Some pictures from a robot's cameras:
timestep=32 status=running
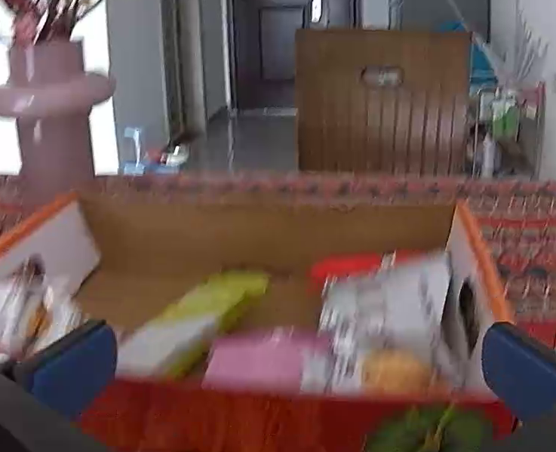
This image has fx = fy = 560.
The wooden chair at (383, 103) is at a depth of 1.21 metres.
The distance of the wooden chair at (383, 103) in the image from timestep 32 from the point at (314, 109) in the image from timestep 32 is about 0.16 metres.
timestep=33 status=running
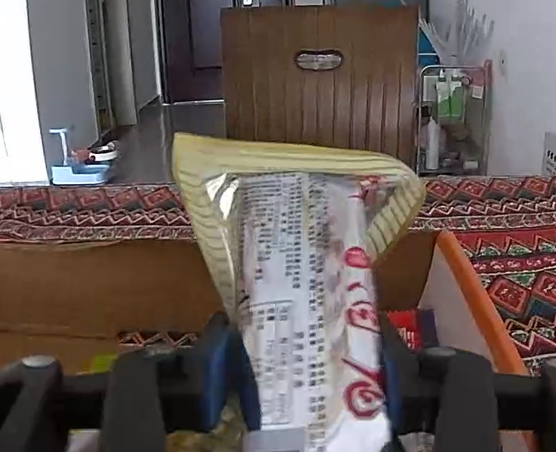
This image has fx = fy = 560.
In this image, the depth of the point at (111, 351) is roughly 0.32 metres.
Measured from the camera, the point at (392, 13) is 1.03 metres away.
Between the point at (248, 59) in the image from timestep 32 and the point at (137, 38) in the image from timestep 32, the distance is 1.86 metres.
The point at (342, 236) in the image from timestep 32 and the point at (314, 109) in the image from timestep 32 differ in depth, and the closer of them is the point at (342, 236) in the image from timestep 32.
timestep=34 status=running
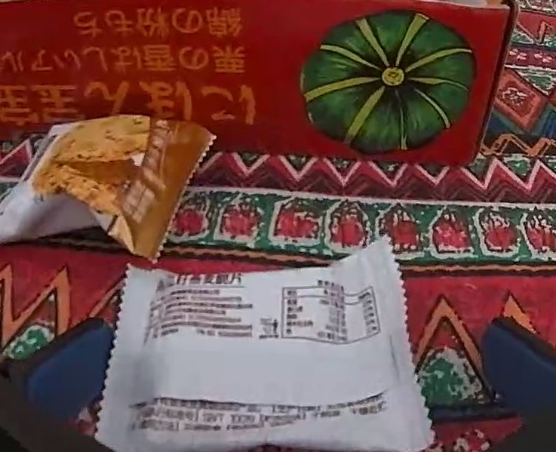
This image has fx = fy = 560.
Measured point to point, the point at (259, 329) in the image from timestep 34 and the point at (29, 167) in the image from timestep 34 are 0.10 metres apart.
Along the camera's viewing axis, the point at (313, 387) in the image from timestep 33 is 0.11 metres out.
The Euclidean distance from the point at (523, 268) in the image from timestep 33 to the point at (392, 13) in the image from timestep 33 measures 0.78 metres.
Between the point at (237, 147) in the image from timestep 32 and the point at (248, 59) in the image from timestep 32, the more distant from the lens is the point at (248, 59) in the image from timestep 32.
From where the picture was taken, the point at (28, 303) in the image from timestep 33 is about 0.33 metres away.
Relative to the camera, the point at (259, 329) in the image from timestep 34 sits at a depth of 0.15 metres.
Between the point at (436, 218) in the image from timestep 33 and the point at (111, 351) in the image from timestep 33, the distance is 0.30 metres.
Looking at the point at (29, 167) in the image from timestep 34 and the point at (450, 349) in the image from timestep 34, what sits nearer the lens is the point at (450, 349) in the image from timestep 34.
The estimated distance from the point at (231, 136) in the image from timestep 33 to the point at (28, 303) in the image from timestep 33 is 0.84 metres.
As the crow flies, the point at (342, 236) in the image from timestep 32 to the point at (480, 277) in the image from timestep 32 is 0.14 metres.
